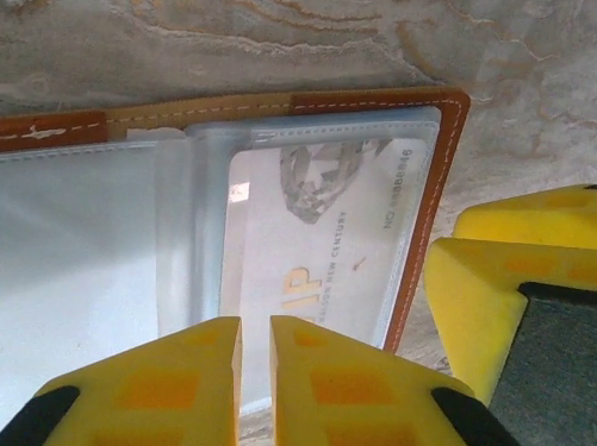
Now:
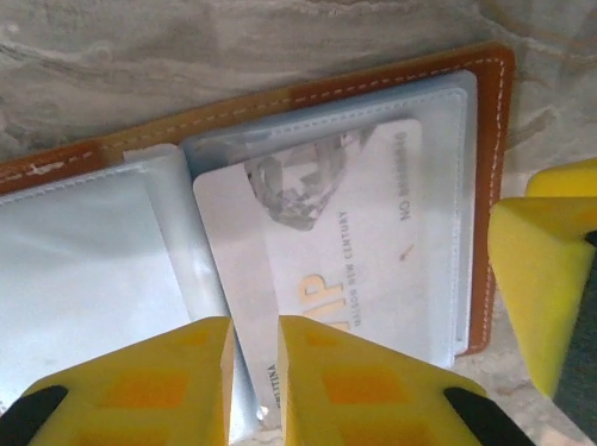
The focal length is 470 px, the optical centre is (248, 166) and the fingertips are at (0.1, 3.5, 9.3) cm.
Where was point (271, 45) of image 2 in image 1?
[214, 82]
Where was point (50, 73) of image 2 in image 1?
out of view
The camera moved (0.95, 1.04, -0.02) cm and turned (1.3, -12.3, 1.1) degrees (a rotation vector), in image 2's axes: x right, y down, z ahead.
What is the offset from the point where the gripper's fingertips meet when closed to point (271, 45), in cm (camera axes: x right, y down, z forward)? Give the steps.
Same point in image 1: (214, 82)
Lens distortion: small
With the camera's turn undone = (214, 82) rotated by (-1.3, 12.3, -1.1) degrees = (314, 92)
Shift in y = 92 - 45 = 47 px
Pixels from centre = 92 - 166 = -74 px
Depth = (focal length * move down - pixels from centre * move ahead) / shift = (470 * 1.04 - (-74) * (-0.02)) / 47 = (488.8 - 1.48) / 47 = 487.32 / 47 = 10.4 cm
Right of the camera = (x - centre x) * depth / focal length = (271 - 248) * 10.4 / 470 = 0.5 cm
Down from the camera = (y - centre y) * depth / focal length = (45 - 166) * 10.4 / 470 = -2.7 cm
From the fingertips = (right, down, depth) - fingertips = (0.5, -2.7, 10.4) - (0.1, 3.5, 9.3) = (0.4, -6.2, 1.1) cm
Would closing now pinch that exact spot? no
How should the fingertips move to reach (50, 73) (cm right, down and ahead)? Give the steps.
Same point in image 1: out of view, so can't triangulate
Depth ≈ 9.5 cm
Right of the camera = (x - centre x) * depth / focal length = (50 - 248) * 9.5 / 470 = -4.0 cm
Down from the camera = (y - centre y) * depth / focal length = (73 - 166) * 9.5 / 470 = -1.9 cm
From the fingertips = (right, down, depth) - fingertips = (-4.0, -1.9, 9.5) - (0.1, 3.5, 9.3) = (-4.1, -5.4, 0.2) cm
Would closing now pinch that exact spot? no
